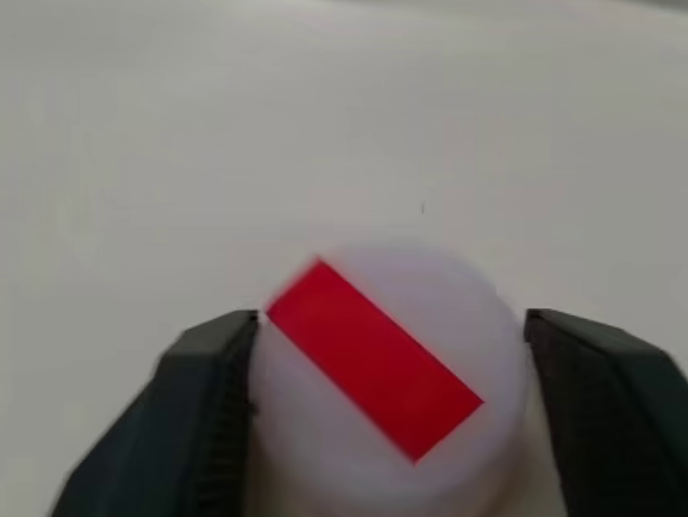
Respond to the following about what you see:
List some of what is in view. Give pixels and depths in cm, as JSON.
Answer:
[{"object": "red-and-white cap", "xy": [383, 387], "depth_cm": 8.5}]

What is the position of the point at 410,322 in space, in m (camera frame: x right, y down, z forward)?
(0.009, 0.009, 0.089)

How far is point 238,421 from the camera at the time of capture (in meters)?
0.081

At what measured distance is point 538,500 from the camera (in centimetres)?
8.9

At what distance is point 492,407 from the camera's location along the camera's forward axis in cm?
8.4

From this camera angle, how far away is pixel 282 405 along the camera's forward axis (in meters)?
0.087

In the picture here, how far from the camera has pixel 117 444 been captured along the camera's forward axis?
0.066m

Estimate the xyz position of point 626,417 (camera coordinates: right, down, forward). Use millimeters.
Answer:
(30, 17, 71)

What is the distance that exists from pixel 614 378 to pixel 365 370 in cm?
3.0

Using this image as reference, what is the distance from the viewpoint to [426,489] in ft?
0.272

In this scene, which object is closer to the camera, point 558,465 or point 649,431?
point 649,431

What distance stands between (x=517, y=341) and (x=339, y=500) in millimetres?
31

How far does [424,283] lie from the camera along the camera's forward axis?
3.66 inches

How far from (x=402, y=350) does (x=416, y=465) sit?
14 mm

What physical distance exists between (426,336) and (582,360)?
1.9cm

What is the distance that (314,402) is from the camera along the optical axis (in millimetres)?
85
